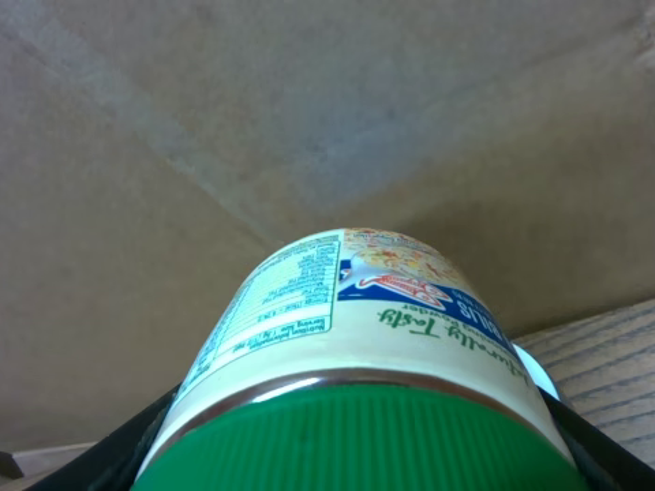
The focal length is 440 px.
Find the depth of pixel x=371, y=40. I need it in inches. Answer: about 4.7in
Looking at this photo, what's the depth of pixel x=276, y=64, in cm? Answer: about 12.9cm
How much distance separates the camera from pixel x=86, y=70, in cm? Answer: about 13.9cm
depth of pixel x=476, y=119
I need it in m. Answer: about 0.133m
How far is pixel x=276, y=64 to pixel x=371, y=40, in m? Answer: about 0.029m
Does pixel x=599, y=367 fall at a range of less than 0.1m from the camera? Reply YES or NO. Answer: NO
